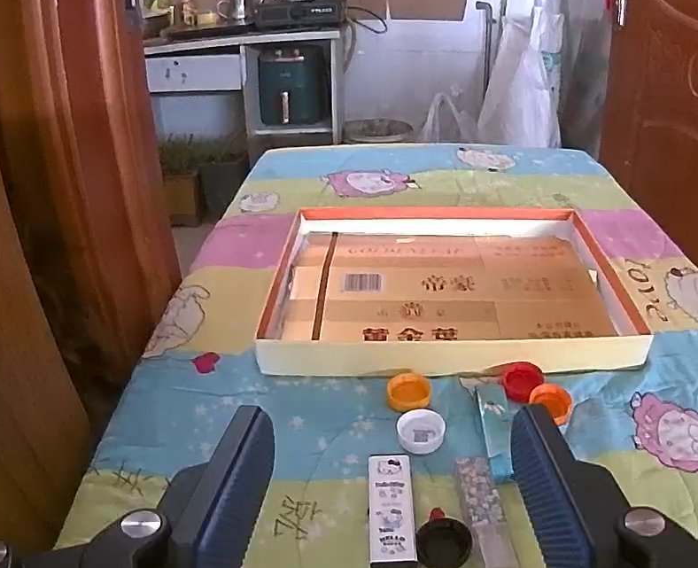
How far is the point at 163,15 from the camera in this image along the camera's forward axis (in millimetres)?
1807

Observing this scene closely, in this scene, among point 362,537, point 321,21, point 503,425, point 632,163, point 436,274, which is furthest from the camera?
point 321,21

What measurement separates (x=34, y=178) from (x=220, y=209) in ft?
5.98

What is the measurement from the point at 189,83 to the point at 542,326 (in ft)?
5.71

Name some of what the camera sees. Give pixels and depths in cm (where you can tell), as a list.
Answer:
- clear patterned box [484,514]
- white cap [422,432]: 34.3 cm
- red cap [523,379]: 37.3 cm
- shallow cardboard tray [453,362]: 38.2 cm
- white Hello Kitty box [391,511]: 28.2 cm
- kitchen counter [242,46]: 173.6 cm

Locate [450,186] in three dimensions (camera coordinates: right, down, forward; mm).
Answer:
(132, -128, 697)

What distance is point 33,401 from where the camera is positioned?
294 mm

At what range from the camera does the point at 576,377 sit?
0.37 metres

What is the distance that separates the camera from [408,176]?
2.406 ft

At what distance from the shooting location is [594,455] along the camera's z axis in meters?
0.31

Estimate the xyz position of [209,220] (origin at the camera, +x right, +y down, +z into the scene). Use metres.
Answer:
(-0.562, -0.253, 2.127)

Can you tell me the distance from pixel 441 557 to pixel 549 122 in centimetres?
158.3

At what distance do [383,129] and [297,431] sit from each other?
1.99 m

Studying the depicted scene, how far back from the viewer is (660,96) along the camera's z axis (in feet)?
3.06

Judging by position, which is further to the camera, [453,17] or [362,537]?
[453,17]

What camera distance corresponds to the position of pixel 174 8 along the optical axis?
6.806 ft

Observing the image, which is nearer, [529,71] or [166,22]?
[529,71]

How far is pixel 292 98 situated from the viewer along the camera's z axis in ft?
6.32
